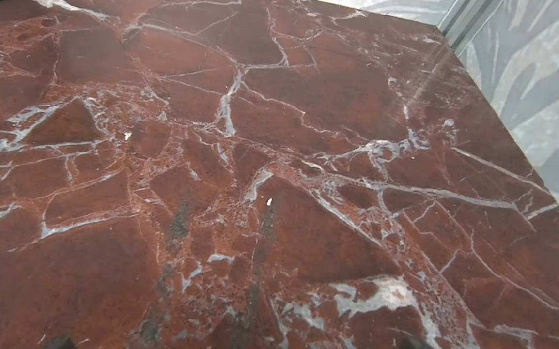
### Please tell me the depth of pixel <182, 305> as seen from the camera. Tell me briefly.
The camera is separated from pixel <182, 305> by 16.0 cm.

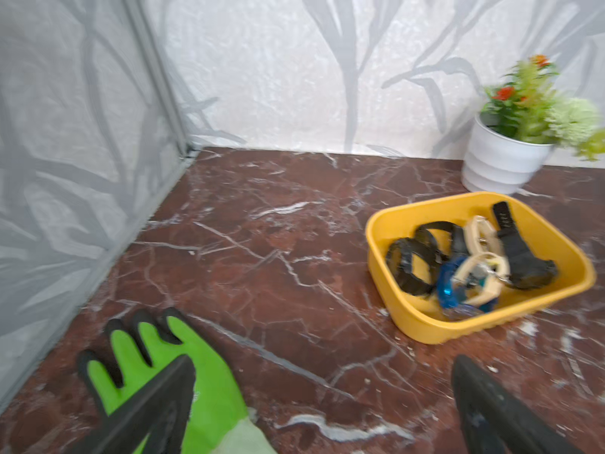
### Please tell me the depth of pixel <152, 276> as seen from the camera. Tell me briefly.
The camera is separated from pixel <152, 276> by 36.1 cm.

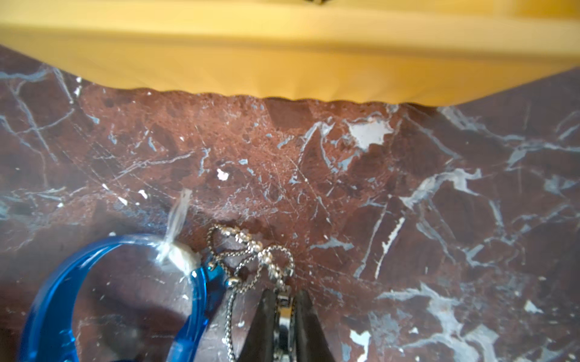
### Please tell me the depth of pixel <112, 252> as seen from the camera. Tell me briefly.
The camera is separated from pixel <112, 252> by 10.7 cm.

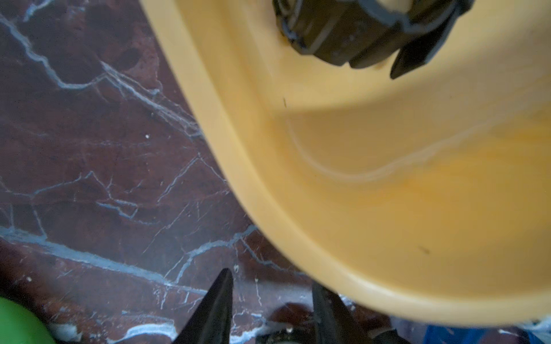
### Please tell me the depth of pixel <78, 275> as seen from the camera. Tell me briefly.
The camera is separated from pixel <78, 275> by 11.7 cm.

